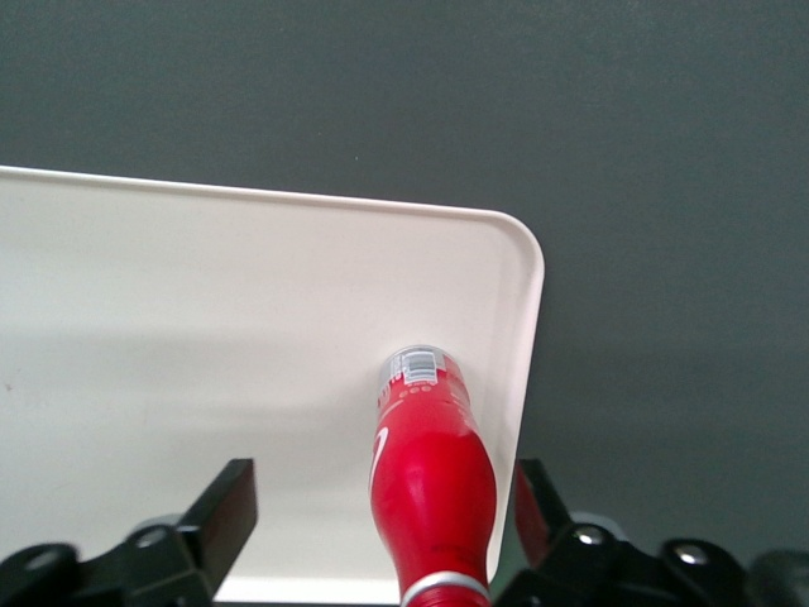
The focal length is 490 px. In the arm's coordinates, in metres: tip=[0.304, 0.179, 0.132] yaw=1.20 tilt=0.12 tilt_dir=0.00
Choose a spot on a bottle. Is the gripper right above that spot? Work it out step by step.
Bottle: pixel (434, 492)
Spot straight below the gripper: (384, 337)
Error right in the image ≈ 0.017 m
Error up in the image ≈ -0.008 m
Image right, in the arm's axes = (cos(yaw), sin(yaw)) = (cos(1.20), sin(1.20)) = (0.362, 0.932)
Image up, in the arm's axes = (-sin(yaw), cos(yaw)) = (-0.932, 0.362)
Move = error right × image right + error up × image up = 0.017 × (0.362, 0.932) + (-0.008) × (-0.932, 0.362) = (0.014, 0.013) m
New position = tip + move = (0.304, 0.179) + (0.014, 0.013) = (0.318, 0.192) m
Distance to move = √(0.014² + 0.013²) = 0.019 m
Lined up (within 0.02 m)? 0.019 < 0.02, so yes
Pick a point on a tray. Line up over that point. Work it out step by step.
Tray: pixel (192, 328)
Spot straight below the gripper: (384, 337)
Error right in the image ≈ -0.112 m
Error up in the image ≈ 0.010 m
Image right, in the arm's axes = (cos(yaw), sin(yaw)) = (cos(1.20), sin(1.20)) = (0.362, 0.932)
Image up, in the arm's axes = (-sin(yaw), cos(yaw)) = (-0.932, 0.362)
Move = error right × image right + error up × image up = -0.112 × (0.362, 0.932) + 0.010 × (-0.932, 0.362) = (-0.050, -0.101) m
New position = tip + move = (0.304, 0.179) + (-0.050, -0.101) = (0.254, 0.078) m
Distance to move = √((-0.050)² + (-0.101)²) = 0.113 m
Lined up before moving (within 0.02 m)? 0.113 ≥ 0.02, so no
